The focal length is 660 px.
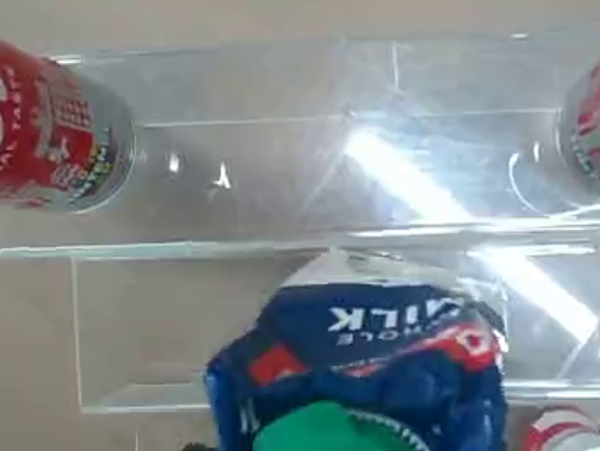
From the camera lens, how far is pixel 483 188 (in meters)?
0.24

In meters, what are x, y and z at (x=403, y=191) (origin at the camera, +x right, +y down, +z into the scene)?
(0.040, -0.013, 0.249)

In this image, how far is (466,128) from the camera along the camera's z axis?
24.3 centimetres

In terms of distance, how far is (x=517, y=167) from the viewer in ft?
0.79

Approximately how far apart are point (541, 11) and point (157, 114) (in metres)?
0.24

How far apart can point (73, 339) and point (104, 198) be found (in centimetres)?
19.8

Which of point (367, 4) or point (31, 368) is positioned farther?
point (31, 368)

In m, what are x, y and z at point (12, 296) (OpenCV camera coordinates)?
(-0.177, 0.046, 0.434)

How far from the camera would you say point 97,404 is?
1.387 ft

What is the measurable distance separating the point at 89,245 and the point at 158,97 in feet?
0.21

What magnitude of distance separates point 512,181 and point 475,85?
0.125ft

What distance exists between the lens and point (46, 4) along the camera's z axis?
427 mm

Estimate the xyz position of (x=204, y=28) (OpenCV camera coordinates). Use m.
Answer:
(-0.055, -0.117, 0.410)

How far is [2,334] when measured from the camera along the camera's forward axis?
43.6cm

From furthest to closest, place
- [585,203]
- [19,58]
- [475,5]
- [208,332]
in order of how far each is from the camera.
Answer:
[208,332] > [475,5] > [585,203] > [19,58]

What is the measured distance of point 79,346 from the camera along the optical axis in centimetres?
42.7

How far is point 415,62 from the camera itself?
24.6 cm

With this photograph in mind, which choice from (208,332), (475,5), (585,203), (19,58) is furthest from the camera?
(208,332)

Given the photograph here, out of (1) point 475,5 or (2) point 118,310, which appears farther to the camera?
(2) point 118,310

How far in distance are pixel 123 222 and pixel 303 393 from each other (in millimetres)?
181

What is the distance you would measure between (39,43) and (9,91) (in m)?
0.27

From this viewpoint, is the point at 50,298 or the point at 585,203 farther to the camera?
the point at 50,298

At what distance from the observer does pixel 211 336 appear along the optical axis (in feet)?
1.35
